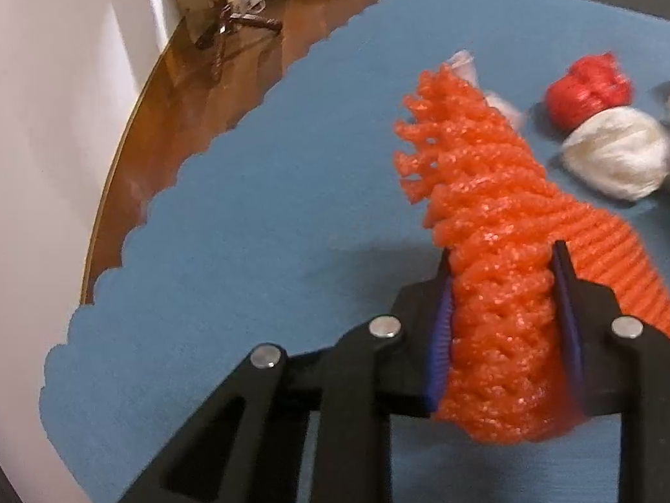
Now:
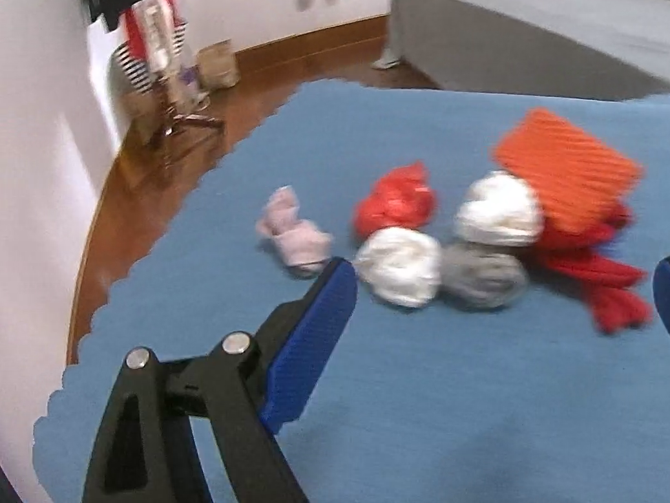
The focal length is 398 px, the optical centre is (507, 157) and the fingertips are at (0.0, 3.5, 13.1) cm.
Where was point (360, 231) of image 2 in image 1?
[558, 113]
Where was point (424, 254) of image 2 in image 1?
[655, 141]
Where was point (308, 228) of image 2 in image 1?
[497, 101]
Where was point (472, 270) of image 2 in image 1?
out of view
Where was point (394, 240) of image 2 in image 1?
[624, 121]
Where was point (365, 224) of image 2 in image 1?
[566, 106]
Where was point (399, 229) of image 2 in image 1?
[625, 110]
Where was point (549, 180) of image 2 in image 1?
out of view
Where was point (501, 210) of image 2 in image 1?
out of view
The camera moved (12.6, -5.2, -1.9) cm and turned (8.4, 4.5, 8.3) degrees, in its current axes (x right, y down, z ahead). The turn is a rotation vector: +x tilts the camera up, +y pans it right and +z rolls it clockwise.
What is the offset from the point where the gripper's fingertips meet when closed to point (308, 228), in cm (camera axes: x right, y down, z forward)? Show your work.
Match in image 1: (497, 101)
Lens distortion: too large to triangulate
Estimated depth ≈ 28.1 cm
Right of the camera ≈ -15.6 cm
Down from the camera ≈ 5.6 cm
From the fingertips = (right, down, depth) − fingertips = (-15.6, 5.6, 28.1) − (0.0, 3.5, 13.1) = (-15.6, 2.1, 15.0) cm
If I closed now, would that point be between the fingertips? no
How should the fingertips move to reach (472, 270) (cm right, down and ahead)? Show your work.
Match in image 1: out of view, so can't triangulate
Estimated depth ≈ 24.3 cm
Right of the camera ≈ -2.2 cm
Down from the camera ≈ 7.1 cm
From the fingertips = (right, down, depth) − fingertips = (-2.2, 7.1, 24.3) − (0.0, 3.5, 13.1) = (-2.2, 3.6, 11.2) cm
If I closed now, would that point be between the fingertips? no
